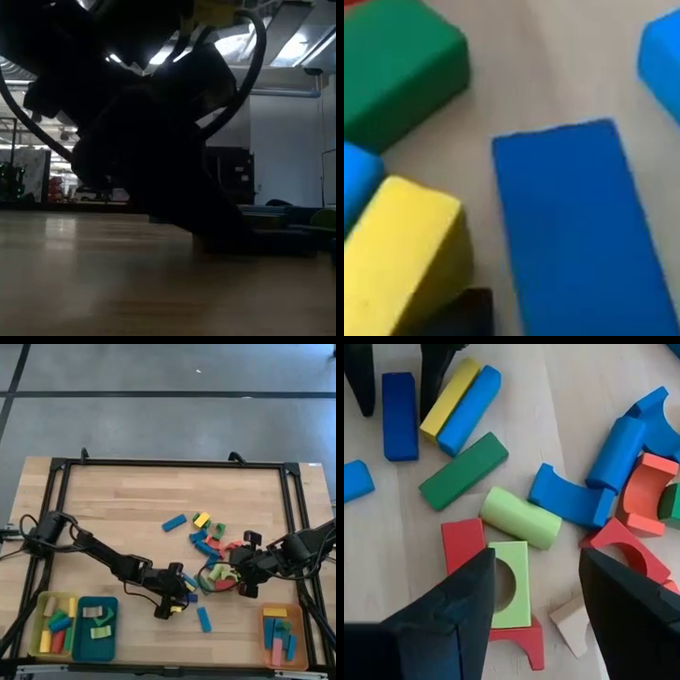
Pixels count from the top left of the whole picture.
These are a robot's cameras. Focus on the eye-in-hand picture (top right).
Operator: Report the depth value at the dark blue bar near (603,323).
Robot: ~0.092 meters
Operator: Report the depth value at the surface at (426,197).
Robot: ~0.094 meters
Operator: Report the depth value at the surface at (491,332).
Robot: ~0.102 meters
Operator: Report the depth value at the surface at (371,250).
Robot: ~0.090 meters
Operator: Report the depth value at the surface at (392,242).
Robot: ~0.090 meters
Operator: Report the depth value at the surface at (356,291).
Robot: ~0.086 meters
